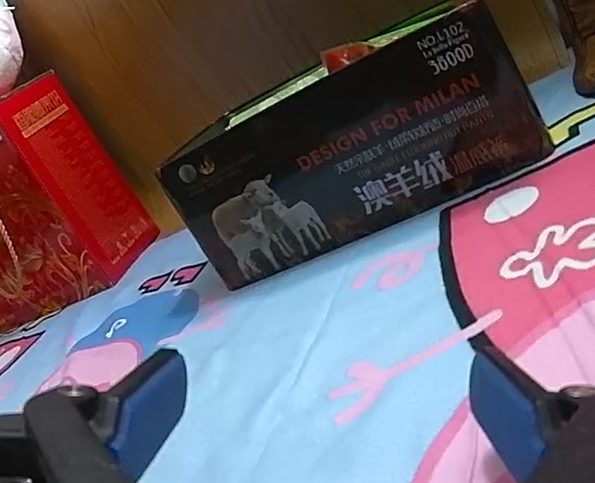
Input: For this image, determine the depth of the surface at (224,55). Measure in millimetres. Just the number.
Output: 484
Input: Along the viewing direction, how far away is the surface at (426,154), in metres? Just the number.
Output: 0.290
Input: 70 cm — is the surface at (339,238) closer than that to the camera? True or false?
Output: True.
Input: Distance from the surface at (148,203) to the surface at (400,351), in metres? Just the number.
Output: 0.421
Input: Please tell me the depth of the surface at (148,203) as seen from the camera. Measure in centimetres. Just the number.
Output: 58.7
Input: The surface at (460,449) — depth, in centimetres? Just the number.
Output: 15.6
